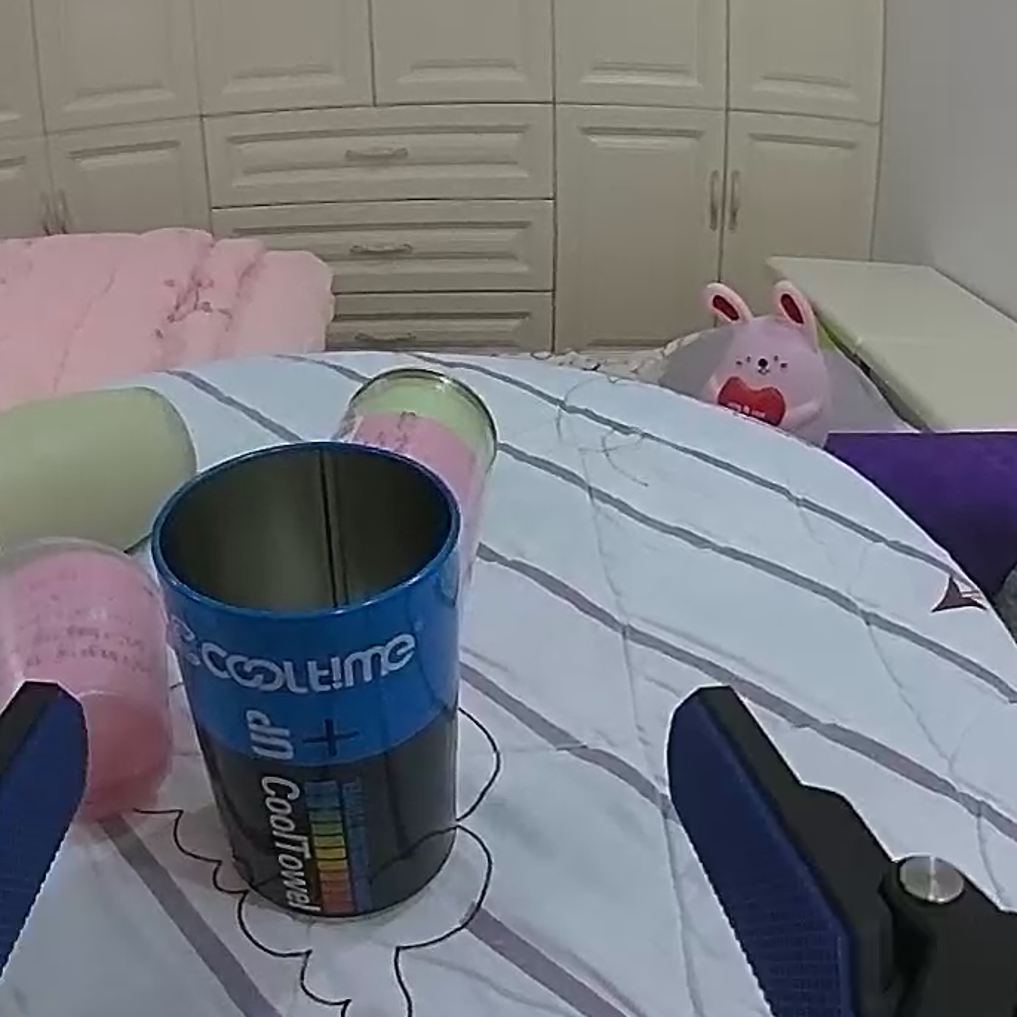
Which side should I shove the pale green cup at <51, 470> from, right or left, so it slides out of the frame across the closer side edge?
A) left B) right
-> B
Scanning upward from the bottom edge of the image, which of the green-and-pink cylinder at <421, 426> or the blue metal can-shaped cup at <317, 681> do you hit first?
A) the green-and-pink cylinder B) the blue metal can-shaped cup
-> B
Suppose a half-photo thumbnail must exclude the pale green cup at <51, 470>. Which half, right or left, should it show?
A) right B) left
-> A
Which direction, right or left in the image, do you nudge the pink cup at <73, 648> to move it nearer the green-and-pink cylinder at <421, 426>?
A) left B) right
-> B
After rotating the picture half a turn, is the pink cup at <73, 648> on the left or right of the blue metal can-shaped cup at <317, 681>?
A) left B) right
-> B
If both were the same real size, which would look bigger in the photo: the pale green cup at <51, 470> or the blue metal can-shaped cup at <317, 681>?
A) the pale green cup B) the blue metal can-shaped cup
-> B
